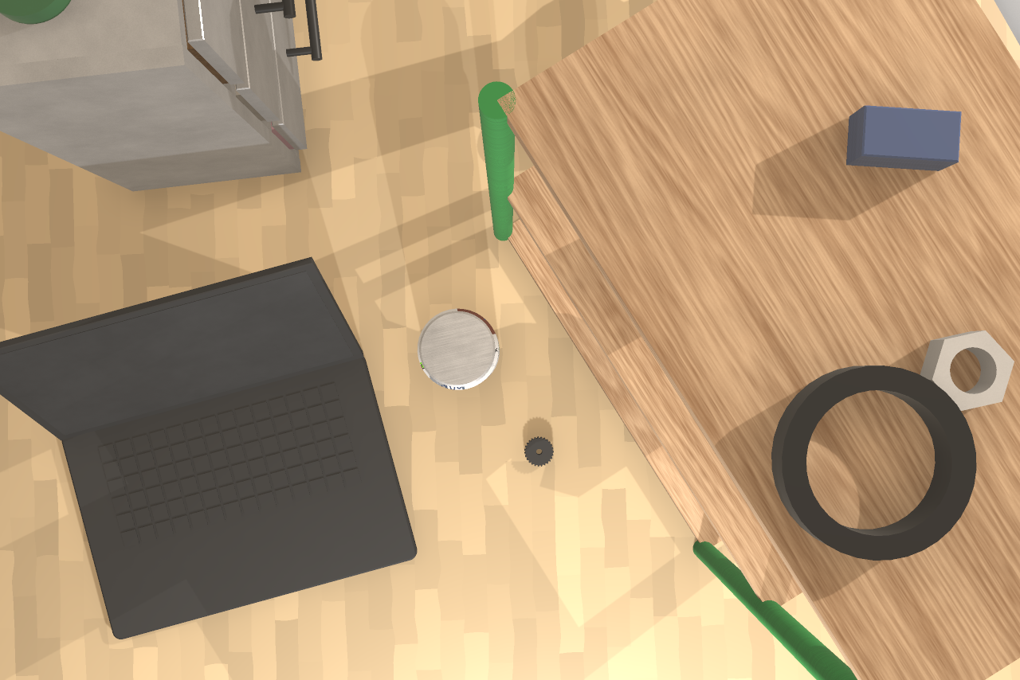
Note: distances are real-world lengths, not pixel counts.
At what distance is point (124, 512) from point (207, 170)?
0.377 m

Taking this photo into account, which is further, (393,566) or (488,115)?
(393,566)

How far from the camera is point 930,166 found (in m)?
0.617

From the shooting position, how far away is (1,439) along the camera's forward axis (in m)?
1.251

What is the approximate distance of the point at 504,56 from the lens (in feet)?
4.133

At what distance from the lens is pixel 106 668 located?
1246 mm

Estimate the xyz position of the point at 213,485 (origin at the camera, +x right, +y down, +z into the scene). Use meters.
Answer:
(-0.318, 0.156, 1.237)

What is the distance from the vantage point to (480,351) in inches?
44.01

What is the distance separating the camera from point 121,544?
1237mm

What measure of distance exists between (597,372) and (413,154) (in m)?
0.310

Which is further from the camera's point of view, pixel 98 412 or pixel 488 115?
pixel 98 412

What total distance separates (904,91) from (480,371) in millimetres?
571

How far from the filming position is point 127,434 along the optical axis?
48.79 inches

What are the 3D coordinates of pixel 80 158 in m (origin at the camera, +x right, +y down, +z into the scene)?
(-0.397, -0.168, 1.065)

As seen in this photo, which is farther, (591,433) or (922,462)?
(591,433)

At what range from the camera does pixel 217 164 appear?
1.162 m

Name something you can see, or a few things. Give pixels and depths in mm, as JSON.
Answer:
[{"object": "nut", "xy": [989, 362], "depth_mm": 613}, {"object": "gear", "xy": [543, 455], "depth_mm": 1238}]

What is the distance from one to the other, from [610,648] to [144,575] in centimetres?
50.8
